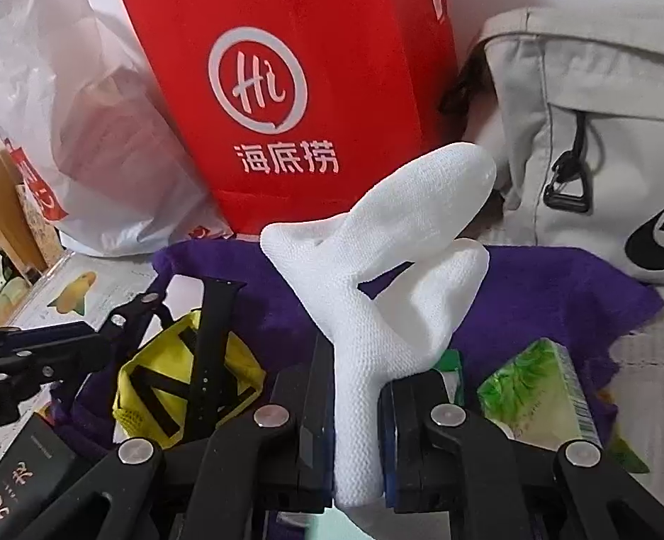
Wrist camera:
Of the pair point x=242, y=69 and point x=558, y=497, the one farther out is point x=242, y=69.
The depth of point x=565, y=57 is 8.1 in.
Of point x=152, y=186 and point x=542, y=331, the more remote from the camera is point x=152, y=186.
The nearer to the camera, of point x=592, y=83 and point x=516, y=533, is point x=516, y=533.
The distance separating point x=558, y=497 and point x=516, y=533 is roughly 0.8 in.
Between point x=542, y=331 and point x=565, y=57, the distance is 6.6 in.
